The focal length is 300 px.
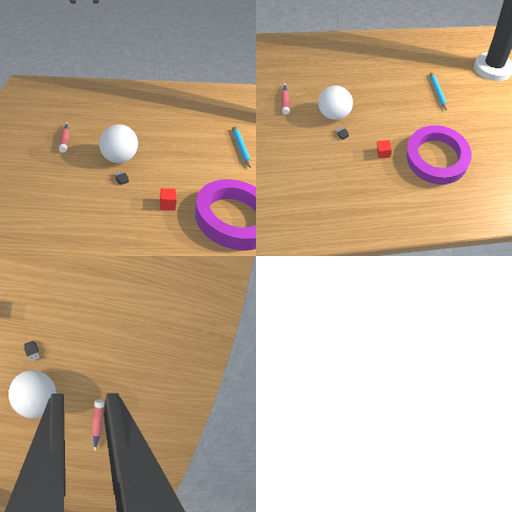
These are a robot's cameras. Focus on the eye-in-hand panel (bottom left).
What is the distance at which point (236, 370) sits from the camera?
1460 millimetres

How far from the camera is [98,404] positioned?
0.449 meters

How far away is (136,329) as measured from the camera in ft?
1.422

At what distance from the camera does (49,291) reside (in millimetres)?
383

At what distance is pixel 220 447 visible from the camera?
1630mm

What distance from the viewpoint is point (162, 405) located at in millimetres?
494

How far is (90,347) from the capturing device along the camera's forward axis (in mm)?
427

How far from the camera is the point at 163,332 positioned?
446 mm

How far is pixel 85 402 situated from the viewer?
45.8 centimetres
